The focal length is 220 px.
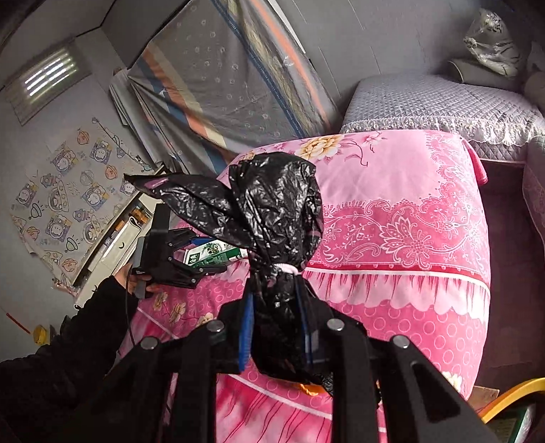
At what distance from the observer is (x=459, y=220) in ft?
0.746

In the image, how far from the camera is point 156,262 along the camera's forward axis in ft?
1.034

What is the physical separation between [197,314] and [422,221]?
1.278 feet

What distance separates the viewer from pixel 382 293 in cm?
22.7

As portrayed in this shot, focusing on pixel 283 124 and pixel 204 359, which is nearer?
pixel 204 359

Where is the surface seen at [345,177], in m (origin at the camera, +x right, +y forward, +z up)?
(0.146, 0.414, 0.089)

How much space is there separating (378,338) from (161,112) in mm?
2315

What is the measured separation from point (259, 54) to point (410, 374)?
60.62 inches

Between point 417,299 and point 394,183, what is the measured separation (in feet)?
0.696

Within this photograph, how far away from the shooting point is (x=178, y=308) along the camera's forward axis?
0.368m

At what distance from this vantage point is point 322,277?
0.953 feet

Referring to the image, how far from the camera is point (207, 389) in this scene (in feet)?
0.147

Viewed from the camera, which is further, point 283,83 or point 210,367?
point 283,83

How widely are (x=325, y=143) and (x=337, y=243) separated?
0.329 metres

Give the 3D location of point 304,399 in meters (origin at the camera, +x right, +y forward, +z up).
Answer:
(0.035, 0.177, -0.193)

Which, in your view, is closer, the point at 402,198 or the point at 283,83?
the point at 402,198

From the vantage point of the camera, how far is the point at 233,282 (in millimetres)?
360

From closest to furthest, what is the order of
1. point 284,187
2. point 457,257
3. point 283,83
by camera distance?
point 284,187 → point 457,257 → point 283,83

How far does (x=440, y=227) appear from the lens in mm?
236

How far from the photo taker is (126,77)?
1.592 meters

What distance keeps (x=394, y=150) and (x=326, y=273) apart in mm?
309

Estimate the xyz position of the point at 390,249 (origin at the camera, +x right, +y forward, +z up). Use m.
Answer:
(0.158, 0.260, -0.037)

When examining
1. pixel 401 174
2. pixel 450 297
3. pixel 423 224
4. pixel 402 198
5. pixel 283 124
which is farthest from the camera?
pixel 283 124
